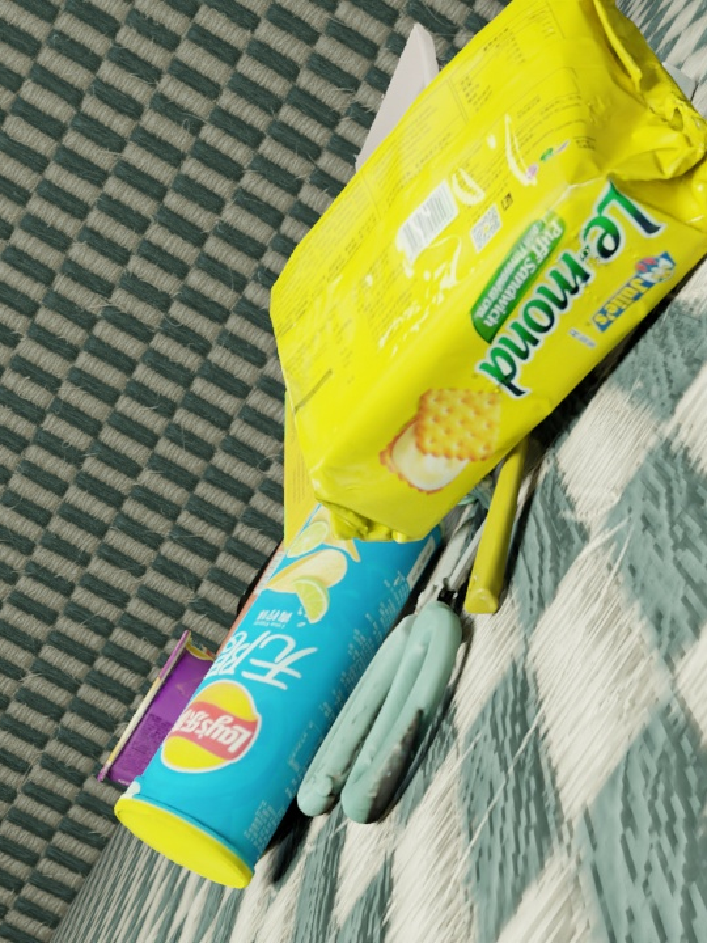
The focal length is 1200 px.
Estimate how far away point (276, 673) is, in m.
0.568
